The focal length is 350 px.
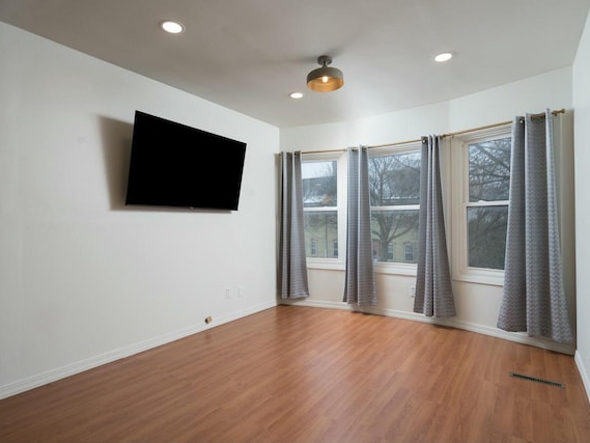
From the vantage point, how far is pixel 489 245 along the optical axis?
3.97 m

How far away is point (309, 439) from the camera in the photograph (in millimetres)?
1985

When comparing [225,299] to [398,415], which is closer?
[398,415]

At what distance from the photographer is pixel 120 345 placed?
3154 millimetres

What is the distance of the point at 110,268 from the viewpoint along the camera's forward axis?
3.08 meters

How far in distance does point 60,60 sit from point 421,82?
10.7ft

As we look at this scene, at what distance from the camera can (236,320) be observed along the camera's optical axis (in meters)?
4.42

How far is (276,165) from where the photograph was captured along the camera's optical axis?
5.30 m

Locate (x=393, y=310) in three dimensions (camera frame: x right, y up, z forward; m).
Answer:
(1.27, -1.15, 4.58)

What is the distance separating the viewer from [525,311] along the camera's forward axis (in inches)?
136

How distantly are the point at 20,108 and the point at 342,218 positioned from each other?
3742 mm

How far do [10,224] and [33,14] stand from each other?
145cm

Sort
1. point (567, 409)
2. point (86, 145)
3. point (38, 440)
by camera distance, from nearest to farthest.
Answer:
1. point (38, 440)
2. point (567, 409)
3. point (86, 145)

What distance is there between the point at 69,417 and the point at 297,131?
424 centimetres

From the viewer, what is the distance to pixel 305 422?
7.07 feet

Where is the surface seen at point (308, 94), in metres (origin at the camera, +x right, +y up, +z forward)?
(0.15, 1.40, 3.92)

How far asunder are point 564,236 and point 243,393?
3.13m

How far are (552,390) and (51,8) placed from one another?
4.35m

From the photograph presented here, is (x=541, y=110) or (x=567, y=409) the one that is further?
(x=541, y=110)

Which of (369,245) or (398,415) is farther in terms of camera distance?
(369,245)

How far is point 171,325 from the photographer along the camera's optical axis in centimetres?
362

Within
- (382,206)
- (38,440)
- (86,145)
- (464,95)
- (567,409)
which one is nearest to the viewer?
(38,440)

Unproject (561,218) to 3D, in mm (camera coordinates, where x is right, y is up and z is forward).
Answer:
(2451, 28, 3302)
